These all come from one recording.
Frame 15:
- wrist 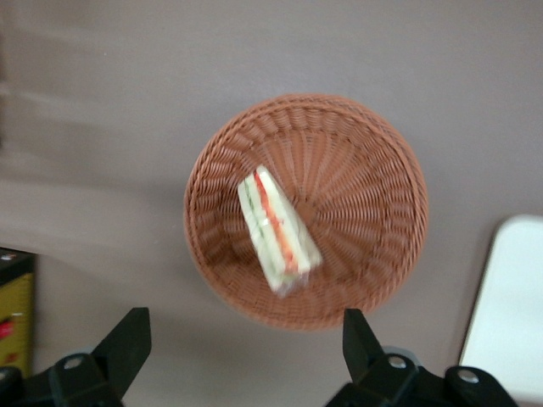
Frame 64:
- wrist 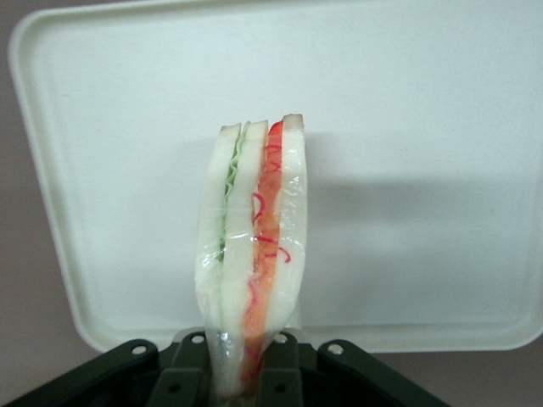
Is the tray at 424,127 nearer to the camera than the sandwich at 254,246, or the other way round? the sandwich
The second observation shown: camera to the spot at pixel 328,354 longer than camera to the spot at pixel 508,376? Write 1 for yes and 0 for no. 0
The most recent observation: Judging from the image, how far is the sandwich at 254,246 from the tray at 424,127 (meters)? 0.167 metres
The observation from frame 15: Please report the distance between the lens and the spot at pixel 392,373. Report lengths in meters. 0.098 metres
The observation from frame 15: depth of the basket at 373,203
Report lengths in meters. 0.430 metres
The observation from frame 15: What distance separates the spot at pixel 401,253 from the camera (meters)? 0.408 metres
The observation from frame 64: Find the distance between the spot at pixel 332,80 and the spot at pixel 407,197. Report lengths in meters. 0.100 metres
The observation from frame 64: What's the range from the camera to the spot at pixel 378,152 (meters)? 0.235 metres
